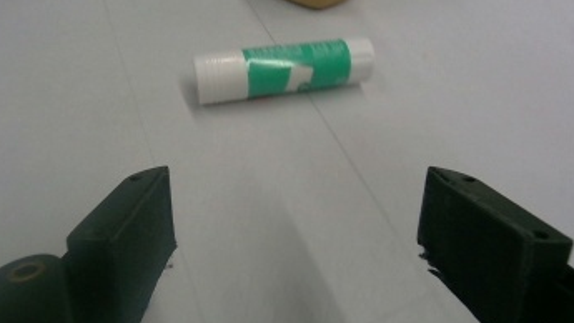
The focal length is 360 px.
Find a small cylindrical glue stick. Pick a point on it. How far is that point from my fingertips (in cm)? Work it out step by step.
Where the fingertips would meet: at (292, 190), depth ≈ 11.2 cm
Small cylindrical glue stick: at (242, 74), depth ≈ 18.1 cm
Forward = object depth − fingertip depth = 18.1 − 11.2 = 6.9 cm
Right of the fingertips ≈ -2.0 cm
Down from the fingertips ≈ -5.4 cm
Total distance = √(forward² + right² + down²) = √(6.9² + (-2.0)² + (-5.4)²) = 9.0 cm
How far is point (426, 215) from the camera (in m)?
0.096
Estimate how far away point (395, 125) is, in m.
0.198
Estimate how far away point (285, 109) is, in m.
0.198
